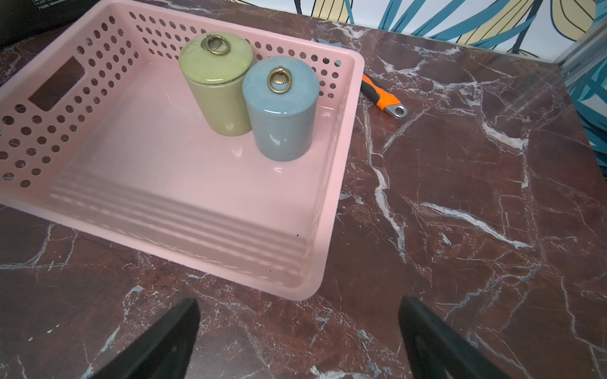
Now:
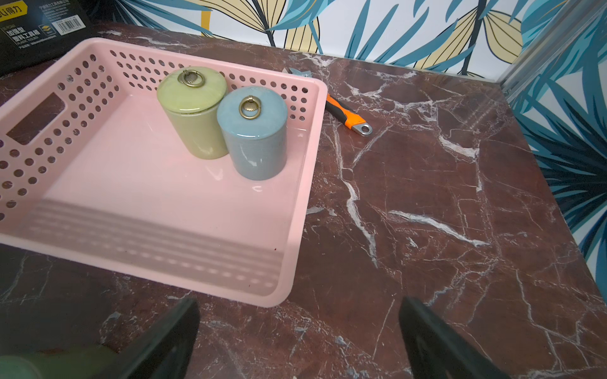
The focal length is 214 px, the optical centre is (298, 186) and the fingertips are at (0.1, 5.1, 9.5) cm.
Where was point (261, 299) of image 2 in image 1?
[287, 291]
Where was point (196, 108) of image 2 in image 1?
[220, 78]
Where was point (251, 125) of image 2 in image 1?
[279, 100]
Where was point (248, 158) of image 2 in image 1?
[273, 136]
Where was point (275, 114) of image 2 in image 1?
[306, 89]
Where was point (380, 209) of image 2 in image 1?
[411, 200]
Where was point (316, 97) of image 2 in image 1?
[351, 72]
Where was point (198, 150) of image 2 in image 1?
[219, 125]
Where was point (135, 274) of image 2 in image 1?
[155, 253]
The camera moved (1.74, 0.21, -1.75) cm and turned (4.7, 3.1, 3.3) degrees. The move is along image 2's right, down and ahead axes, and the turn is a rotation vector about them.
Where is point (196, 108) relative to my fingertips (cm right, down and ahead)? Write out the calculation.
Same point in image 1: (220, 78)
Lens distortion: small
Corrected for the turn = (220, 78) rotated by (-4.7, -3.1, -3.3) degrees = (204, 102)
Shift in x = 204 - 196 = 8 px, too small to triangulate
Estimated depth ≈ 23.8 cm
Right of the camera ≈ -11.3 cm
Down from the camera ≈ -8.2 cm
From the fingertips = (right, down, depth) - fingertips = (-11.3, -8.2, 23.8) - (0.1, 5.1, 9.5) = (-11.4, -13.3, 14.3) cm
Between the fingers? no
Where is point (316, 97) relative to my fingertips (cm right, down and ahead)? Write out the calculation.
Same point in image 1: (351, 72)
Lens distortion: small
Corrected for the turn = (351, 72) rotated by (-4.7, -3.1, -3.3) degrees = (331, 92)
Shift in x = 331 - 316 = 15 px
Pixels from centre = 331 - 298 = 33 px
Depth = (focal length × move right - pixels from centre × move ahead) / shift = (214 × 1.74 - 33 × (-1.75)) / 15 = (372.36 - (-57.75)) / 15 = 430.11 / 15 = 28.7 cm
Right of the camera ≈ 2.5 cm
Down from the camera ≈ -11.2 cm
From the fingertips = (right, down, depth) - fingertips = (2.5, -11.2, 28.7) - (0.1, 5.1, 9.5) = (2.4, -16.3, 19.2) cm
Between the fingers? no
